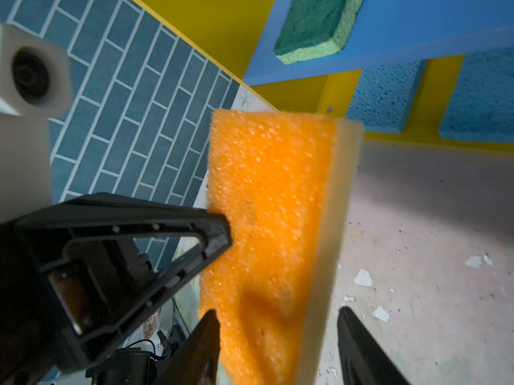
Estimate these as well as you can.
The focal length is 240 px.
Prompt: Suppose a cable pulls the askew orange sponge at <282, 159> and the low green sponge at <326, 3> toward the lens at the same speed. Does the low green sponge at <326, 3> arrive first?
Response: no

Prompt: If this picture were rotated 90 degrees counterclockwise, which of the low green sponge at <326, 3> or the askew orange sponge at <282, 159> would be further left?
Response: the low green sponge

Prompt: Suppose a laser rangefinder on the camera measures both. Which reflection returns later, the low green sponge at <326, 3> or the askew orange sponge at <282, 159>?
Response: the low green sponge

